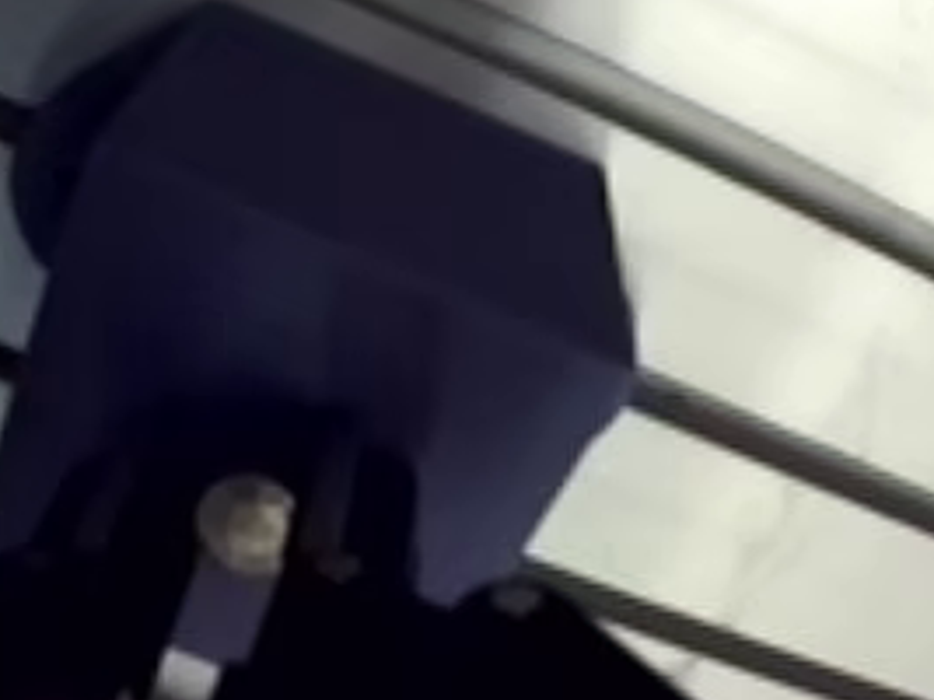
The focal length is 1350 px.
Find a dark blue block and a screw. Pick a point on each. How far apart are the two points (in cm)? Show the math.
Dark blue block: pixel (323, 246), depth ≈ 16.7 cm
Screw: pixel (243, 509), depth ≈ 17.1 cm
Gap across the image ≈ 3.5 cm
Depth gap = 17.1 - 16.7 = 0.4 cm
Distance = √(gap across the image² + depth gap²) = √(3.5² + 0.4²) = 3.5 cm
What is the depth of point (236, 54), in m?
0.203
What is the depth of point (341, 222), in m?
0.172
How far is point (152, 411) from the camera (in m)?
0.178
